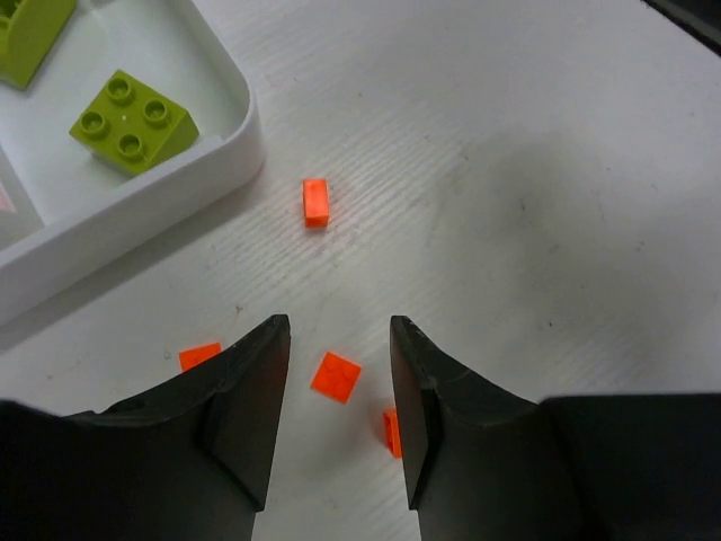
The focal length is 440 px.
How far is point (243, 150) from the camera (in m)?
0.158
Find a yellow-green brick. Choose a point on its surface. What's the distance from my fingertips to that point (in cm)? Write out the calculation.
Where the fingertips would meet: pixel (345, 324), depth: about 14.9 cm
Yellow-green brick: pixel (133, 118), depth: about 16.4 cm
Ahead = object depth - fingertip depth = 16.4 - 14.9 = 1.5 cm
Right of the fingertips: about -8.0 cm
Down from the fingertips: about -7.5 cm
Distance = sqrt(ahead^2 + right^2 + down^2) = sqrt(1.5^2 + (-8.0)^2 + (-7.5)^2) = 11.1 cm
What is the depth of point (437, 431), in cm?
7.0
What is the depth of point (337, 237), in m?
0.189
